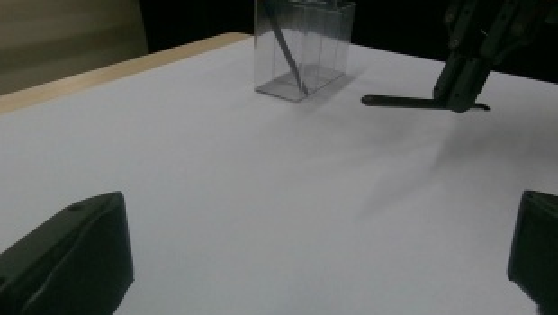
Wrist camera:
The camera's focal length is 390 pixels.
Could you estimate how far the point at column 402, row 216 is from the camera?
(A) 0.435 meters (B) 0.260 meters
B
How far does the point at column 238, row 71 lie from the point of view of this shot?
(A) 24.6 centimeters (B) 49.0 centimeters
B
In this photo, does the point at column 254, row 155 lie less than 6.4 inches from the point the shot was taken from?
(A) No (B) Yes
A
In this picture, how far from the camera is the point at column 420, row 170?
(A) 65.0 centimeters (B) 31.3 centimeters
B
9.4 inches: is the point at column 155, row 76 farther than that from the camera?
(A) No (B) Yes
B
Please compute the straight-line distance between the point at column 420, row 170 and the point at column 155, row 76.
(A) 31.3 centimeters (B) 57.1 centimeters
A
